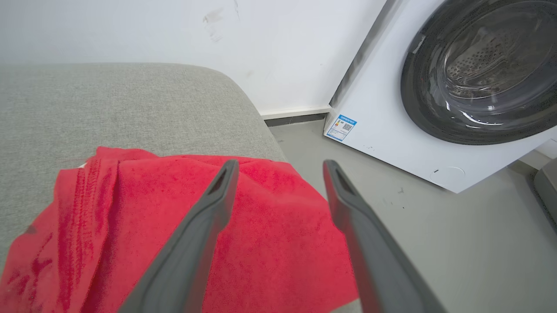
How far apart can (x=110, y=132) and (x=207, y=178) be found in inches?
5.03

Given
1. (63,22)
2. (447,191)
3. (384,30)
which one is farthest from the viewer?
(447,191)

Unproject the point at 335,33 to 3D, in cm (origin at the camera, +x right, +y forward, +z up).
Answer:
(17.4, 64.0, 36.8)

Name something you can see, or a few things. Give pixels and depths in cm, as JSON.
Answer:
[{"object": "dark round door", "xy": [483, 65], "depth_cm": 55.9}, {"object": "floor", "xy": [435, 243], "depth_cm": 76.0}, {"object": "white washing machine", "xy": [391, 131], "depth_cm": 77.5}]

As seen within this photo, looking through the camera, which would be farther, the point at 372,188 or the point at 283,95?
the point at 372,188

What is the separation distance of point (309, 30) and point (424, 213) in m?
0.81

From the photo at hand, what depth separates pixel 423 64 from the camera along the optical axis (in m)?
0.58

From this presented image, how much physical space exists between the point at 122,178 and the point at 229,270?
98 mm

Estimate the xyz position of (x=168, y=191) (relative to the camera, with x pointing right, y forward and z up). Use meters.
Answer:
(-0.079, 0.151, -0.026)

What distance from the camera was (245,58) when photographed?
1.885 ft

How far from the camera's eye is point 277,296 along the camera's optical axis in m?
0.14

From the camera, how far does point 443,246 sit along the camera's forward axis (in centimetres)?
76.2

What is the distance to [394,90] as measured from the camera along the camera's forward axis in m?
0.67

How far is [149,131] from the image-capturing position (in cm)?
22.4

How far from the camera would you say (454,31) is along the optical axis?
1.684 ft

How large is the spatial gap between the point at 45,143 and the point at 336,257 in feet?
0.88

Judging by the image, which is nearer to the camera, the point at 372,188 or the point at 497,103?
the point at 497,103

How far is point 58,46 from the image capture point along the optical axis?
375mm
